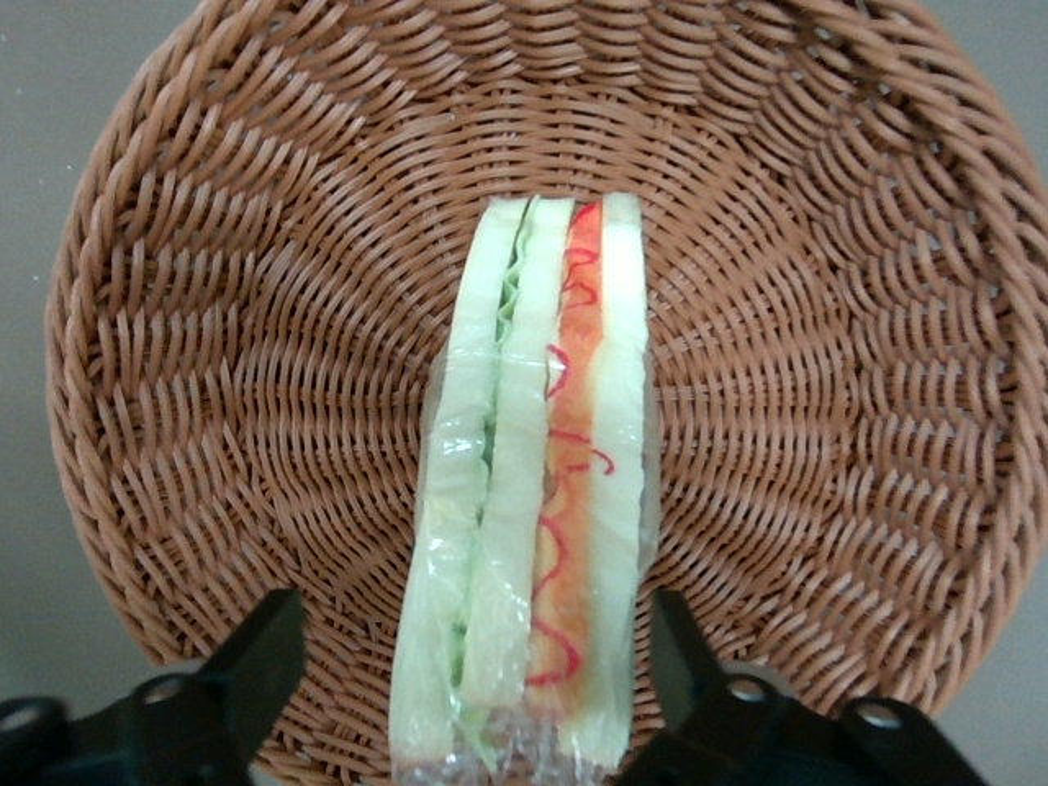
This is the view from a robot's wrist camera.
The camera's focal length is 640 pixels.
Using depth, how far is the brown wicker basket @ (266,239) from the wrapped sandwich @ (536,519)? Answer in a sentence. As the crow flies, the brown wicker basket @ (266,239) to the wrapped sandwich @ (536,519) is 0.146 m.
